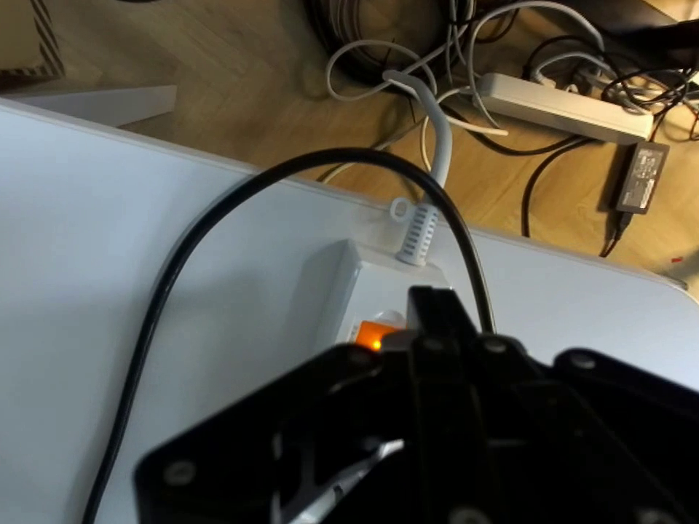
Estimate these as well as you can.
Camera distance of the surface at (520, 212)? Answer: Approximately 107.0 centimetres.
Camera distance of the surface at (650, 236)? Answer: Approximately 111.5 centimetres.
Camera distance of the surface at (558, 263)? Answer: Approximately 29.4 centimetres.
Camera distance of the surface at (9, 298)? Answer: Approximately 27.3 centimetres.
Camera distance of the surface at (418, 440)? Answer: Approximately 8.8 centimetres.
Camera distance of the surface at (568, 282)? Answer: Approximately 29.9 centimetres.
